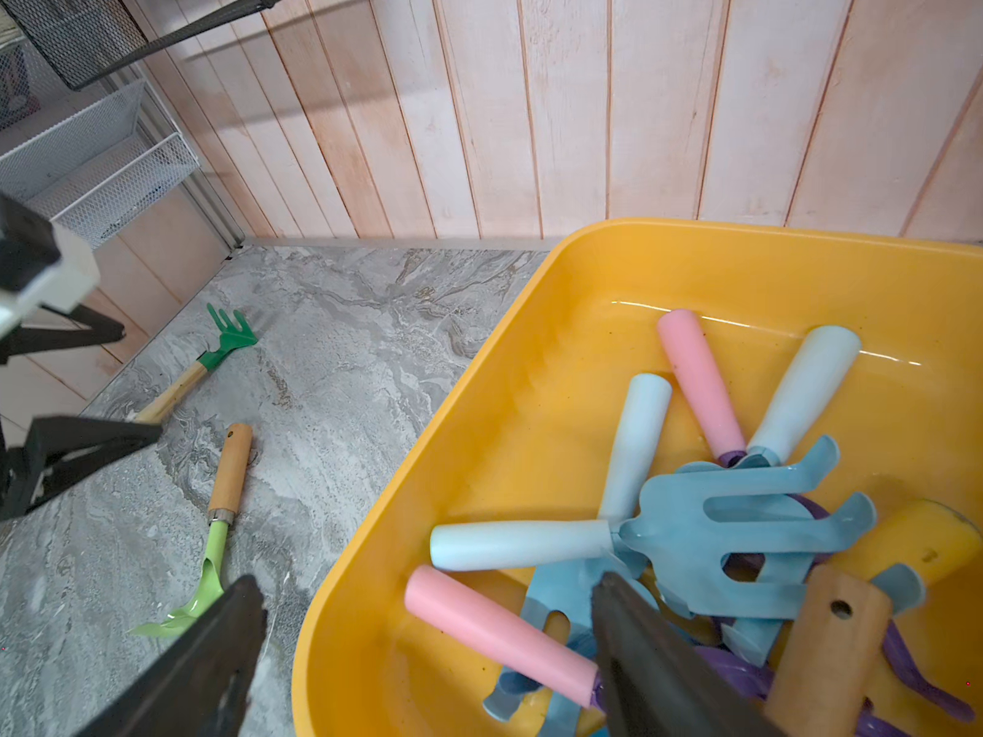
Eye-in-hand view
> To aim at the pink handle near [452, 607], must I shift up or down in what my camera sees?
down
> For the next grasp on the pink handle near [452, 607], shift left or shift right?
right
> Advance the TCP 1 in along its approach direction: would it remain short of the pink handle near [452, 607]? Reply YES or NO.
YES
